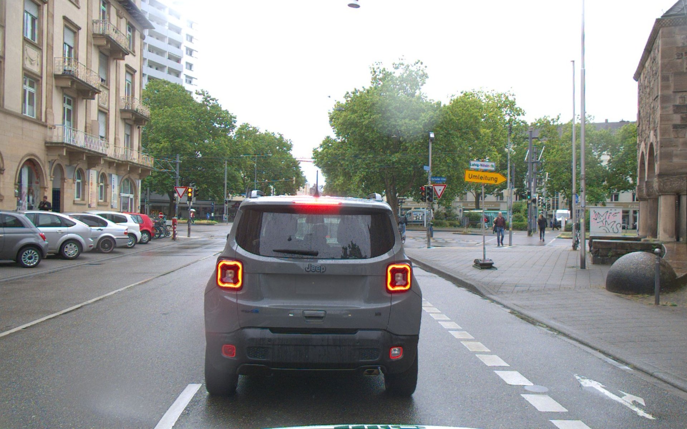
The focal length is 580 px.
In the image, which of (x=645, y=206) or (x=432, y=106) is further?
(x=432, y=106)

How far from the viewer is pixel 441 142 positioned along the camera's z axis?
230 ft

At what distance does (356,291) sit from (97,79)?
1458 inches

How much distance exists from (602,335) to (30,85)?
98.4 feet

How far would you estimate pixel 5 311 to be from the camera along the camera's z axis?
9.32 m

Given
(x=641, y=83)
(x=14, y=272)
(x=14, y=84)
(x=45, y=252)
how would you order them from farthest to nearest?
(x=14, y=84) → (x=641, y=83) → (x=45, y=252) → (x=14, y=272)

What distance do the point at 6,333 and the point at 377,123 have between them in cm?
6515

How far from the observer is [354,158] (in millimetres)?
72168

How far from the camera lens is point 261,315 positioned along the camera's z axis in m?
4.28

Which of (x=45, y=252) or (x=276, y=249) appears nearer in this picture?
(x=276, y=249)

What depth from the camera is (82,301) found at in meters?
10.5

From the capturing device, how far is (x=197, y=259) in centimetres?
2019

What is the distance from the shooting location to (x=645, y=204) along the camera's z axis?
72.2 ft

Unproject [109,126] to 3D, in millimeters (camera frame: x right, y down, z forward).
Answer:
(-16090, -5392, 38777)

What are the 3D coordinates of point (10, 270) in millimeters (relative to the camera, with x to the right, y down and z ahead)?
(-9098, 1530, 15509)

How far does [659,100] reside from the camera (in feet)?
54.8

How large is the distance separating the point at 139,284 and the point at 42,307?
3129mm

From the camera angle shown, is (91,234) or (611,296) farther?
(91,234)

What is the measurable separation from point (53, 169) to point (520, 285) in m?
26.6

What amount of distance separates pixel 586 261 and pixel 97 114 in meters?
30.9

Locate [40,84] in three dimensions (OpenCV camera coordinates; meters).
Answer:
(-15.61, -6.12, 29.19)

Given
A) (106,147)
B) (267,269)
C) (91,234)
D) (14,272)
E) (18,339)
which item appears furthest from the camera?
(106,147)

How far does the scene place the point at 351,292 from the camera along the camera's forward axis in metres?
4.33
